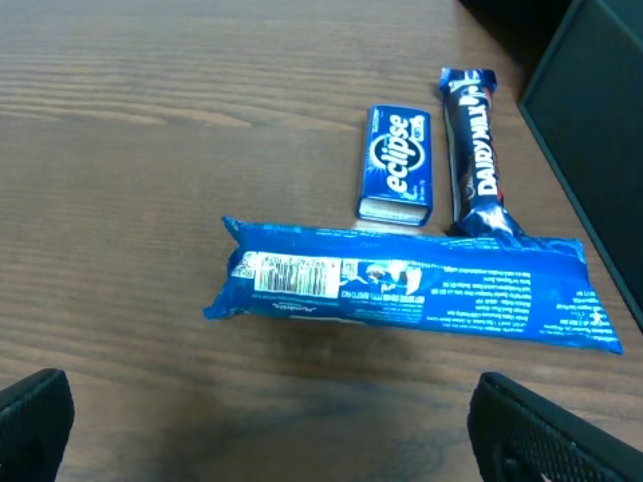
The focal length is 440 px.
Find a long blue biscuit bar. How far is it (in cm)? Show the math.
Location: (494, 287)
Edges: (228, 265), (596, 296)
Apparent size = sqrt((596 - 228)^2 + (296 - 265)^2) = 369 px
Physical size: about 15.9 cm
Depth = focal length * physical size / apparent size = 440 * 15.9 / 369 = 19.0 cm
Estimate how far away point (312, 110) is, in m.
0.309
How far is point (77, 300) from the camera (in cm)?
22.6
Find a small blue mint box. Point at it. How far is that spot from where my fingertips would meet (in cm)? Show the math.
Where the fingertips would meet: at (262, 395), depth: about 9.5 cm
Small blue mint box: at (395, 193), depth: about 23.4 cm
Ahead = object depth - fingertip depth = 23.4 - 9.5 = 13.9 cm
Right of the fingertips: about 7.0 cm
Down from the fingertips: about -5.9 cm
Total distance = sqrt(ahead^2 + right^2 + down^2) = sqrt(13.9^2 + 7.0^2 + (-5.9)^2) = 16.6 cm
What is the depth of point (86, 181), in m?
0.274
